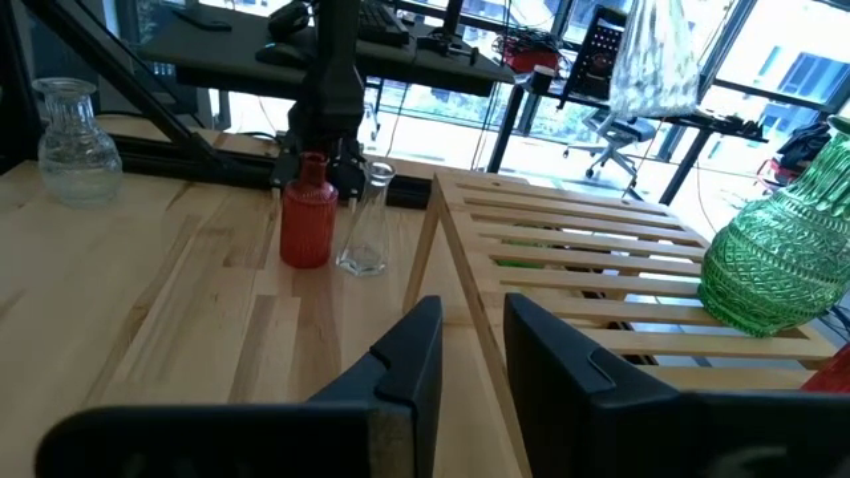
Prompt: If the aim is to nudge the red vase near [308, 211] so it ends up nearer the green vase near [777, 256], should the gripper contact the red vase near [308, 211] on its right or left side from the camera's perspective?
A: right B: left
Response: B

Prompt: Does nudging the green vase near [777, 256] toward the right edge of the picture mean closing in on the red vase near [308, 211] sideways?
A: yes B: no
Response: B

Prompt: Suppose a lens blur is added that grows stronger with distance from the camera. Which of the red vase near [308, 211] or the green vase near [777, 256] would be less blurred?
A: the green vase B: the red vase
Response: A

